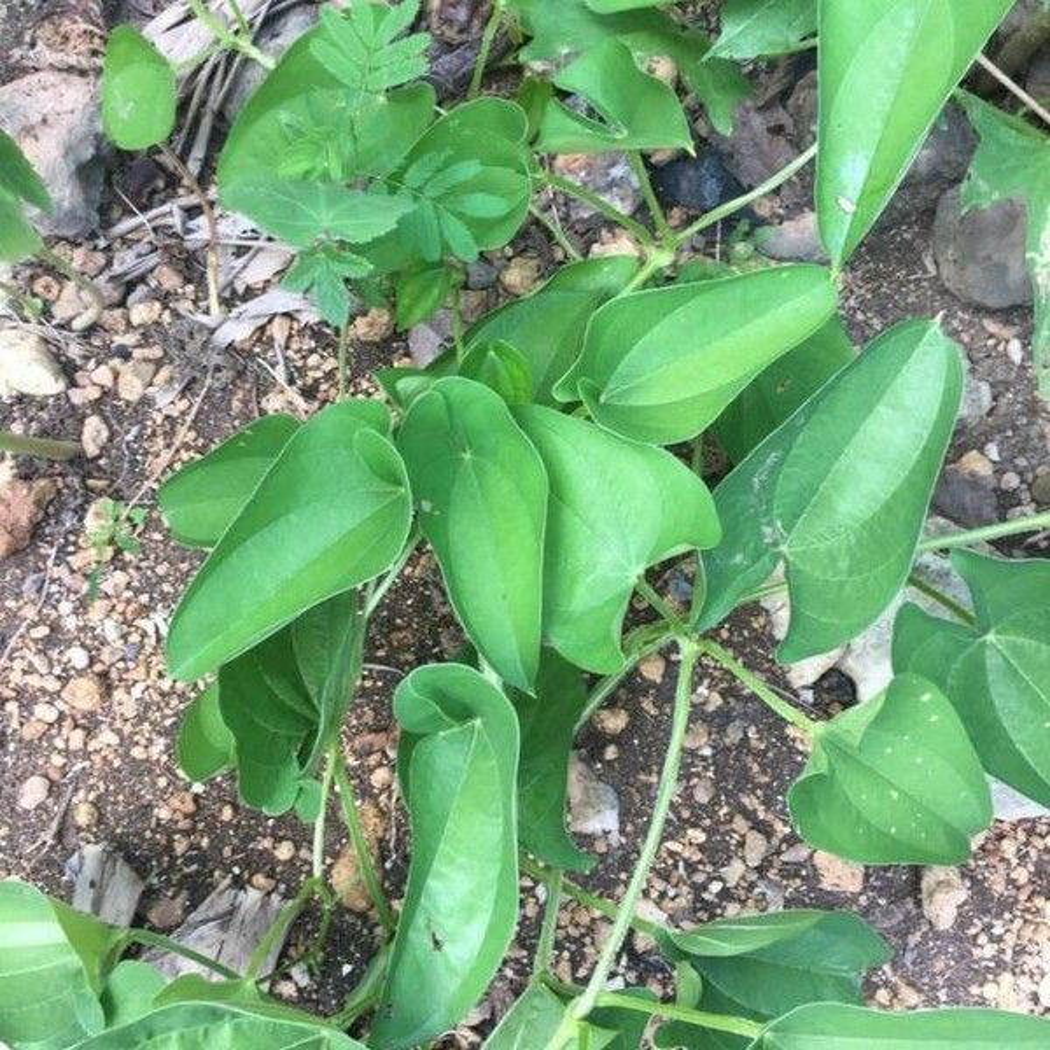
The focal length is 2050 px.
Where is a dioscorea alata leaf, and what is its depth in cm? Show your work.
Location: (840, 492)
Endpoints: (711, 625), (938, 331)
Apparent span = √((938 − 711)² + (625 − 331)²) = 371 px
Physical span ≈ 11.9 cm
Distance from the camera = focal length × physical span / apparent span = 2050 × 11.9 / 371 = 65.8 cm
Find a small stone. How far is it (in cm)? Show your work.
Location: (942, 896)
Endpoints: (942, 868), (942, 928)
Apparent span = 928 − 868 = 60 px
Physical span ≈ 2.3 cm
Distance from the camera = focal length × physical span / apparent span = 2050 × 2.3 / 60 = 78.6 cm
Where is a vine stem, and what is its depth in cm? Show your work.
Location: (646, 846)
Endpoints: (559, 1049), (699, 646)
Apparent span = √((699 − 559)² + (1049 − 646)²) = 427 px
Physical span ≈ 13.8 cm
Distance from the camera = focal length × physical span / apparent span = 2050 × 13.8 / 427 = 66.3 cm
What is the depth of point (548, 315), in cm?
73.8
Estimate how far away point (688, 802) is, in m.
0.812
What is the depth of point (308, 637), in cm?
70.2
